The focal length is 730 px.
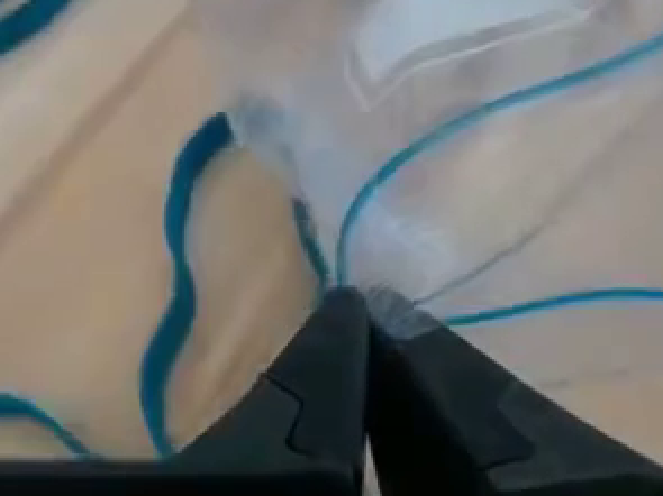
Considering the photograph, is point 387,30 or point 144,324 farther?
point 387,30

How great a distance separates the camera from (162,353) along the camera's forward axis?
213 mm

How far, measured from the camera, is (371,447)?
0.094 m

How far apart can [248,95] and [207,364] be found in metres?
0.108

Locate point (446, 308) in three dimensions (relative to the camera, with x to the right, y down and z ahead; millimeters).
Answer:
(32, 17, 211)

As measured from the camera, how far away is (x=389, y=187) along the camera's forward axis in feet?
0.783

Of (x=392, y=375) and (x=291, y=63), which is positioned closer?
(x=392, y=375)

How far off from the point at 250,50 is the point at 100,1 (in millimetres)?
86

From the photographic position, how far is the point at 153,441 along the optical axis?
0.650 feet

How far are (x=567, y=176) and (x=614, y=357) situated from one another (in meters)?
0.063

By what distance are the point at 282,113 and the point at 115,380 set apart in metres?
0.110

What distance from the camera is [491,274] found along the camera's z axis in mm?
216

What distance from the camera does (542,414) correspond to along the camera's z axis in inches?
2.75

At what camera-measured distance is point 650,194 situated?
8.78 inches

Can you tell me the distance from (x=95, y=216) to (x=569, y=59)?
0.576 feet

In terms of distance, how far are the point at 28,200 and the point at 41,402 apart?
3.18 inches

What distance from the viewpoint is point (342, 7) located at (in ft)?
0.951

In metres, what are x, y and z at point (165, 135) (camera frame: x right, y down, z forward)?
(-0.062, -0.041, 0.263)

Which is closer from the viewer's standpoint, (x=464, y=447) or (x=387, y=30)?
(x=464, y=447)

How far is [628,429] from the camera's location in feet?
0.606

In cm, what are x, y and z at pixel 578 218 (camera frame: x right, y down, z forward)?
(7.3, -0.9, 22.2)

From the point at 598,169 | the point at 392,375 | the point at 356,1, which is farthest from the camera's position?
the point at 356,1

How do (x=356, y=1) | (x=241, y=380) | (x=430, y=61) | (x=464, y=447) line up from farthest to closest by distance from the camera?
(x=356, y=1)
(x=430, y=61)
(x=241, y=380)
(x=464, y=447)
